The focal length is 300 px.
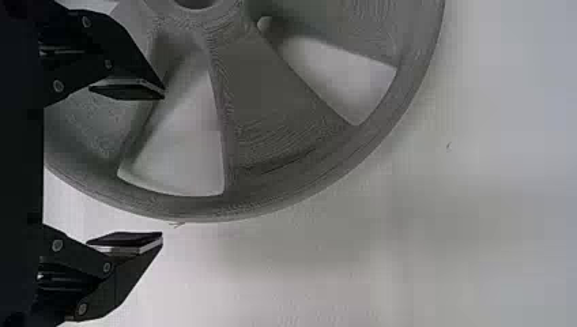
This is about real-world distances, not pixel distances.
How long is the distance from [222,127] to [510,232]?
0.210 metres

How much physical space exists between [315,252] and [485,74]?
0.576 feet

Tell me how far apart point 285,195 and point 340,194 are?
0.186 ft

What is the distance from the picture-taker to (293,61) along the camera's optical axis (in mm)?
216

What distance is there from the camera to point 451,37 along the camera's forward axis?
8.32 inches

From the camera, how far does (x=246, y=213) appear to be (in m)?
0.169

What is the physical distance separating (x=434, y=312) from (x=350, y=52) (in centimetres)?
19.2

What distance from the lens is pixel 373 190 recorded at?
0.208 meters

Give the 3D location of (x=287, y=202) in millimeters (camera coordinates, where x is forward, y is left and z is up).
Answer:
(168, 1, -21)

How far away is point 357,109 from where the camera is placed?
21.0cm

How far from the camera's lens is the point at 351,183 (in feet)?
0.685

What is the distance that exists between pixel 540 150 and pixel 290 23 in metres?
0.198

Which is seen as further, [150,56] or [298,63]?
[298,63]

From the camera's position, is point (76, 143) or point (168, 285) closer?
point (76, 143)

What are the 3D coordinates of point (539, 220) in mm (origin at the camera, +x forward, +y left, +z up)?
(199, -171, -37)

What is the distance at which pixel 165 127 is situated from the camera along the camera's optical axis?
0.219 m

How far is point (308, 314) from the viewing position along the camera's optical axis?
0.674 feet

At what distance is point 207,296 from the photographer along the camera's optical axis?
0.692ft

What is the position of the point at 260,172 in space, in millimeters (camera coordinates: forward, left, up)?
(196, 19, -4)

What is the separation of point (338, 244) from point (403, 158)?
76 mm
